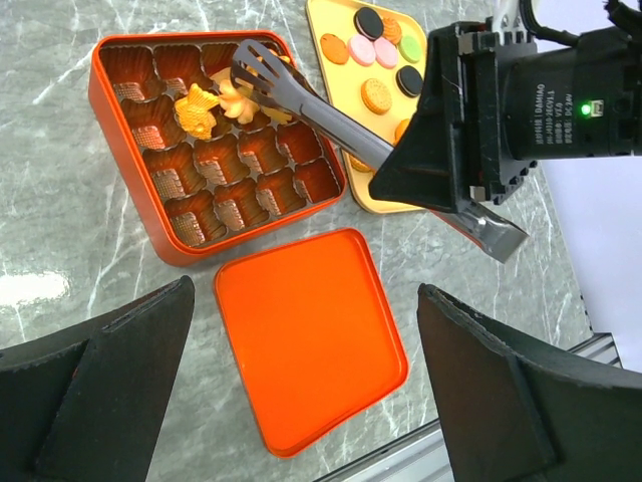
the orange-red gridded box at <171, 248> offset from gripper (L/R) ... left 11.1 cm
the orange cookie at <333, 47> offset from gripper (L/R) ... right 1.8 cm
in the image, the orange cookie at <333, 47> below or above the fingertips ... above
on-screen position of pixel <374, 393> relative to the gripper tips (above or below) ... below
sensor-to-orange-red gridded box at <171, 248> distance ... 30.6 cm
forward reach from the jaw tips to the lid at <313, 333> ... 10.2 cm
